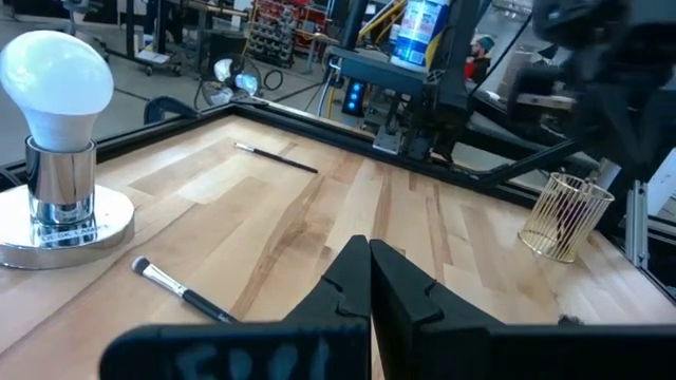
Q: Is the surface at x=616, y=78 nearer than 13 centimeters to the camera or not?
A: No.
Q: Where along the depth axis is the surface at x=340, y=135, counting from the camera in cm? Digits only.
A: 65.5
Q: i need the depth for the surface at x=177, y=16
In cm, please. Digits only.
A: 377.3
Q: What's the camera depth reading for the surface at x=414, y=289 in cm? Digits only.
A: 7.1
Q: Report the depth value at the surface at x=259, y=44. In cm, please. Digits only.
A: 464.9
